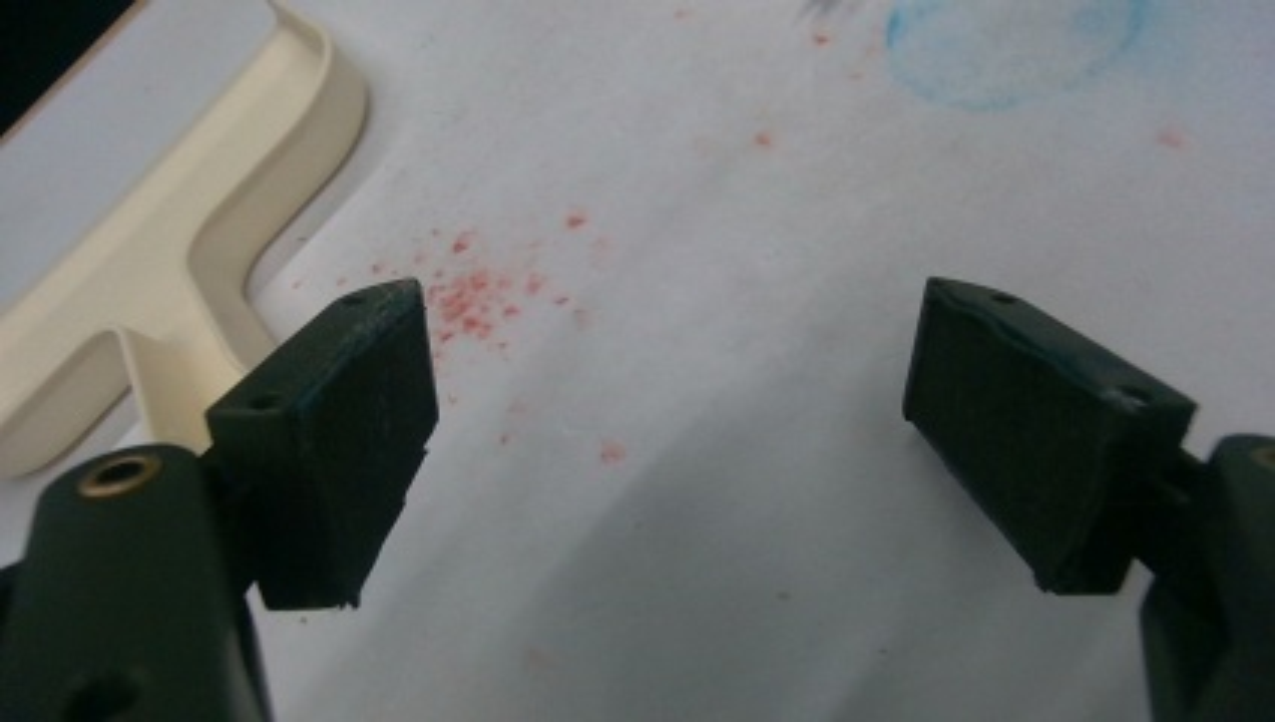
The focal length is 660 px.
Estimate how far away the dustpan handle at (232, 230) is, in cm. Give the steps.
Real span ~ 15.2 cm
Opposite edges: (20, 476), (362, 80)
Apparent span = sqrt((362 - 20)**2 + (476 - 80)**2) = 523 px
Distance = focal length * real span / apparent span = 660 * 15.2 / 523 = 19.2 cm
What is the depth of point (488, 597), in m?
0.121
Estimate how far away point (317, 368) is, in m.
0.077
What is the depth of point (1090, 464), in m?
0.066
